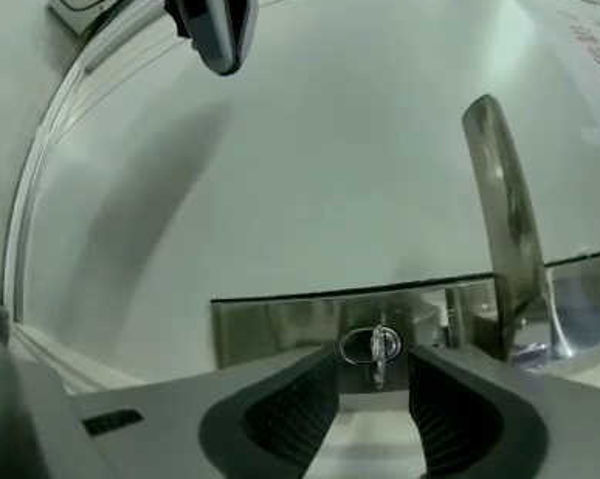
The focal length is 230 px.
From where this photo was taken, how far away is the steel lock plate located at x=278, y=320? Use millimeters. 168
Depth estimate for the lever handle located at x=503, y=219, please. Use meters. 0.075
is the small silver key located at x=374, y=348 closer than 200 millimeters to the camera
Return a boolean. true
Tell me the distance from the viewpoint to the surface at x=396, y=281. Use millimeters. 147
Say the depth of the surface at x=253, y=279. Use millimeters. 192
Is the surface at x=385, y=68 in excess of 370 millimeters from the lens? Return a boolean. false
